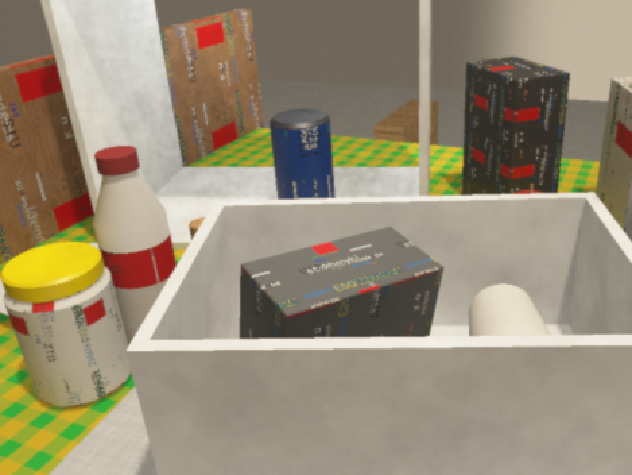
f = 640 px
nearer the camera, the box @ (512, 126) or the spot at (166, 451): The spot at (166, 451)
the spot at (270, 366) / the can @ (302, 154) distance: 0.377 metres
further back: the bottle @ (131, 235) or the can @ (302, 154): The can
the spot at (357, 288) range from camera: 0.397 metres
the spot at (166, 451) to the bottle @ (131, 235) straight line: 0.173 metres
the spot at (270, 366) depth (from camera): 0.343 metres
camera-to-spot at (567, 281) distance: 0.515 metres
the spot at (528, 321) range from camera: 0.430 metres
